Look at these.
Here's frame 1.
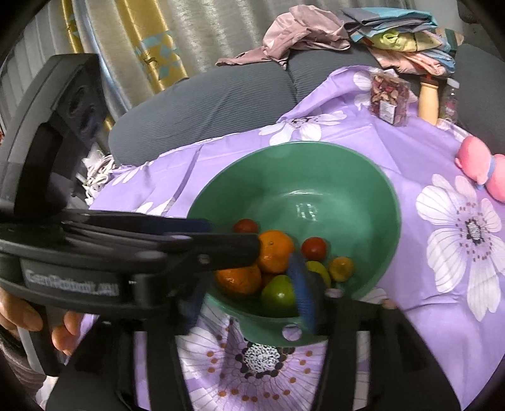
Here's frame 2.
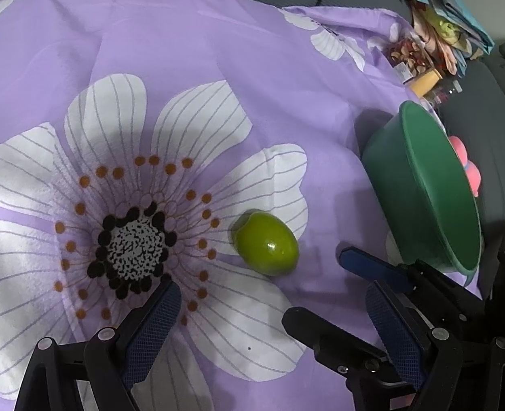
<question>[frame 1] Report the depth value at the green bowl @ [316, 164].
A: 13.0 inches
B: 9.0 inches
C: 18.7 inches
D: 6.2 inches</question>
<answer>B: 9.0 inches</answer>
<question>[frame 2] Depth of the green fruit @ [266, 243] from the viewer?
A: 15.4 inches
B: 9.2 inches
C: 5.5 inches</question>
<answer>C: 5.5 inches</answer>
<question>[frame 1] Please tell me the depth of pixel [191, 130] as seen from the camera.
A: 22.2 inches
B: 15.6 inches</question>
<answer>A: 22.2 inches</answer>
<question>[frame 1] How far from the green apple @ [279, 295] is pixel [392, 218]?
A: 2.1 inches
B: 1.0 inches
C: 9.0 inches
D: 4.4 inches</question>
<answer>D: 4.4 inches</answer>
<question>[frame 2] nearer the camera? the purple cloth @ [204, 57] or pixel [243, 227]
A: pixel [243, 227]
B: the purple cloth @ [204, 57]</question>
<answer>A: pixel [243, 227]</answer>
